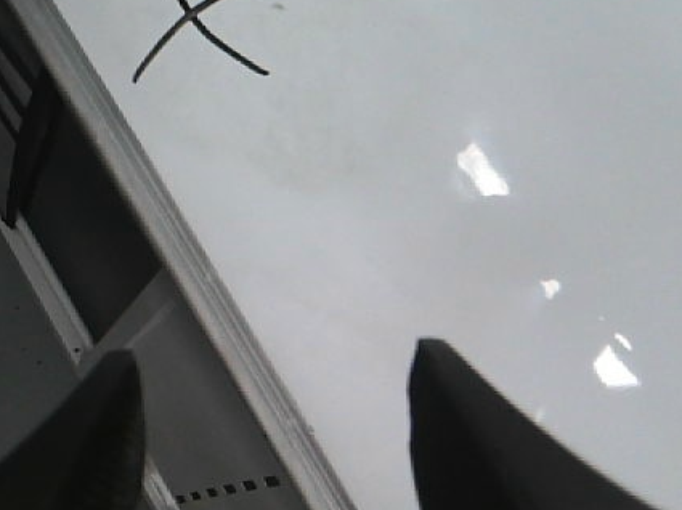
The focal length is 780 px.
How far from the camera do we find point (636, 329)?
0.306 m

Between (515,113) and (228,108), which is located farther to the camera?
(228,108)

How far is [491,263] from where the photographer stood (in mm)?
318

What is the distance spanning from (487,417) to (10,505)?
5.1cm

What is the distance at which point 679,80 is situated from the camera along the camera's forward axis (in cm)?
28.8

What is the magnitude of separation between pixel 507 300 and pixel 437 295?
2.8 cm

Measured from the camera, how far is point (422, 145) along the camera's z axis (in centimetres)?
31.9

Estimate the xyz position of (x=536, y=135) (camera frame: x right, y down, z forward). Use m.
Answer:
(0.075, -0.046, 0.306)

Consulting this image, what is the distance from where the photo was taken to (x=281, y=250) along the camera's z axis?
342 mm

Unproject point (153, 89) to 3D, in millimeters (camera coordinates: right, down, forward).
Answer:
(-85, -75, 348)

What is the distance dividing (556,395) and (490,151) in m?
0.098

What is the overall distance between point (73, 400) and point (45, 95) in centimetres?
45.1

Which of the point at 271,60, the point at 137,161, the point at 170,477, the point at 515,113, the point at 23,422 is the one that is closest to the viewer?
the point at 515,113

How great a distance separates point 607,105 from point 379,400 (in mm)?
149

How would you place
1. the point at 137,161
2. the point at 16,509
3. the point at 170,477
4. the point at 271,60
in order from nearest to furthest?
1. the point at 16,509
2. the point at 271,60
3. the point at 137,161
4. the point at 170,477

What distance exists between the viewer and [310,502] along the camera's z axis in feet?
1.144

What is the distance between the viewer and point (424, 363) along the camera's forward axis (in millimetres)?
111

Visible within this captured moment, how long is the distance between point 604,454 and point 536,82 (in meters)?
0.144

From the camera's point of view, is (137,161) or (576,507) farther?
(137,161)

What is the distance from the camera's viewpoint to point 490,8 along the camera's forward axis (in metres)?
0.304

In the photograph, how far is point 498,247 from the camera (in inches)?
12.45

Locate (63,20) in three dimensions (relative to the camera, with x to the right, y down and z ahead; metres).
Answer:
(-0.130, -0.110, 0.355)
